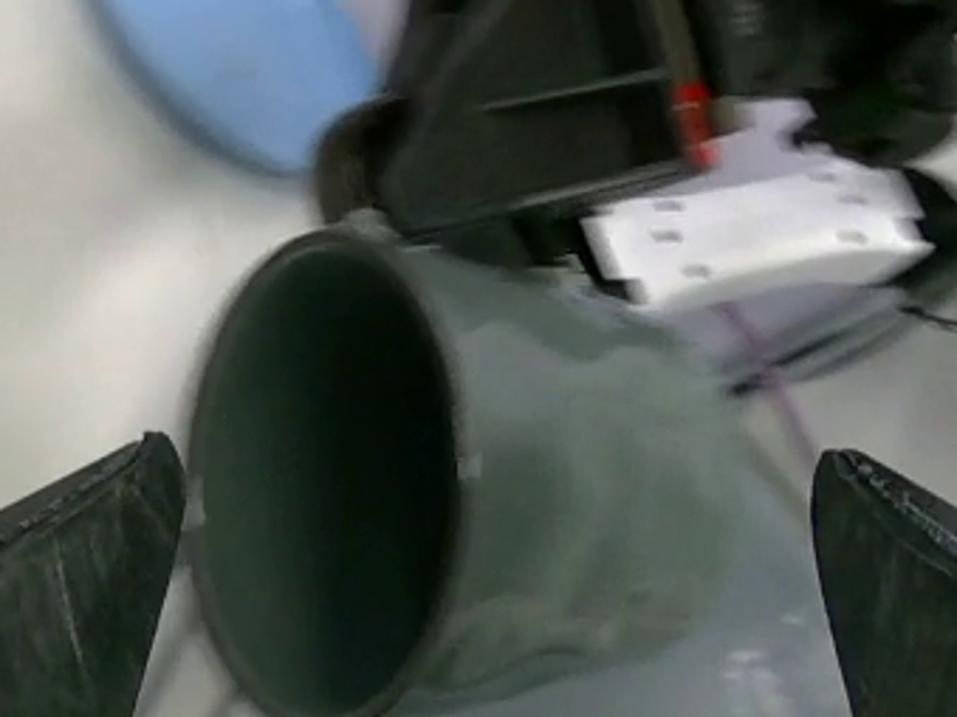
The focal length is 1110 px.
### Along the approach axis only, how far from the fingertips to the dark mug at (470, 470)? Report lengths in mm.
13 mm.

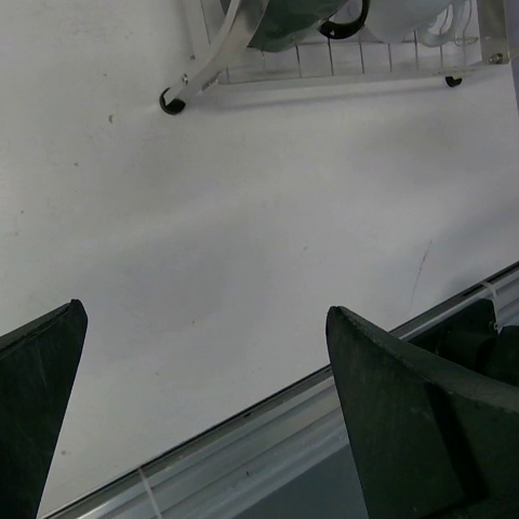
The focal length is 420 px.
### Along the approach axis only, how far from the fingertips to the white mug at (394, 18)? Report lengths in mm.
354 mm.

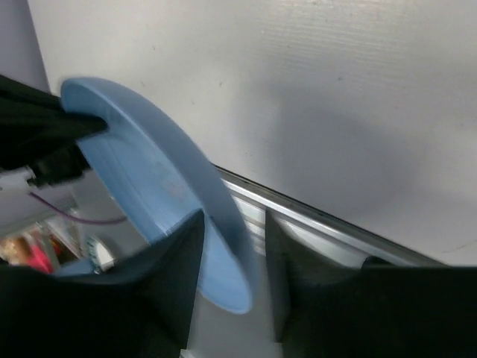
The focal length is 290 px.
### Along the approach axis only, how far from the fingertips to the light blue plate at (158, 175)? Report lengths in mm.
65 mm.

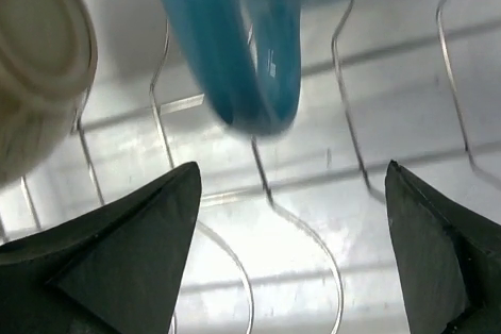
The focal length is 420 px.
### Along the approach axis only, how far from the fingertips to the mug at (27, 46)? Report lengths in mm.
17 mm.

